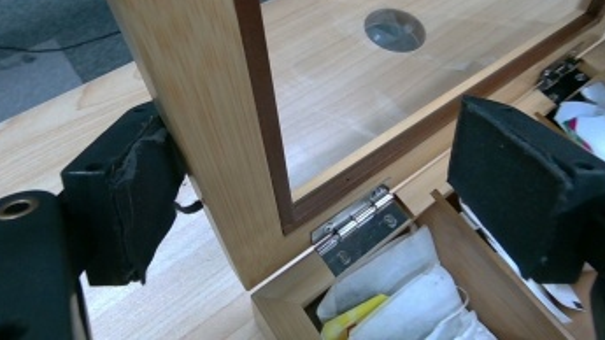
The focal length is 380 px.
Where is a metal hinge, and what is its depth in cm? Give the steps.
Pixel: (349, 235)
Endpoints: (344, 209), (373, 248)
Apparent span = √((373 − 344)² + (248 − 209)²) = 49 px
True span ≈ 1.9 cm
Depth = focal length × true span / apparent span = 380 × 1.9 / 49 = 14.7 cm
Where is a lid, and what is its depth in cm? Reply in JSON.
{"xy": [307, 106], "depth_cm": 26.1}
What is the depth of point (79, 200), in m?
0.069
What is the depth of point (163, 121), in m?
0.084
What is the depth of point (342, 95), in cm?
26.7
